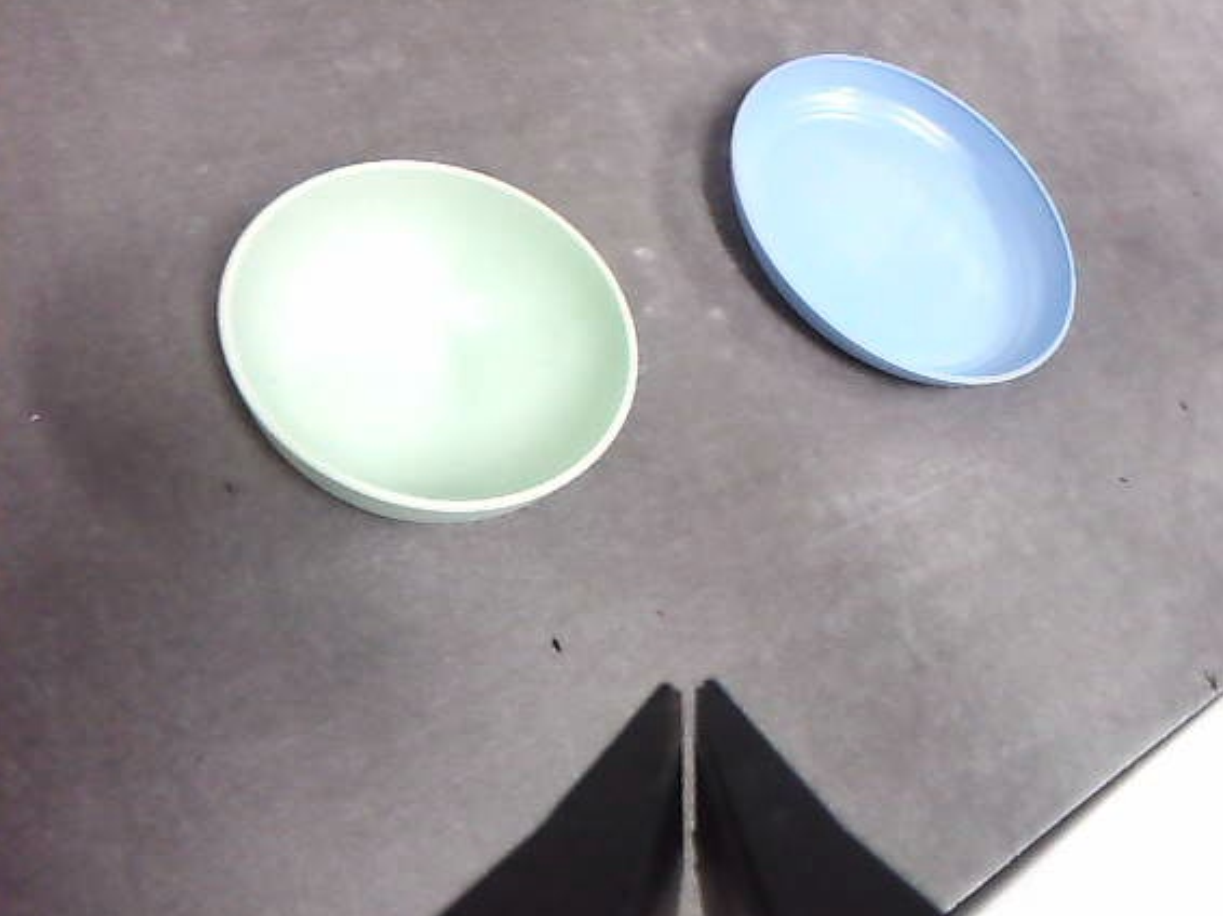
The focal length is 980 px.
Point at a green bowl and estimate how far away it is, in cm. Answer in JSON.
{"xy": [426, 335], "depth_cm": 38.4}
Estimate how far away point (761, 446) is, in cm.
43.0
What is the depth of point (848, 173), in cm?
52.0
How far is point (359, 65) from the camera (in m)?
0.43
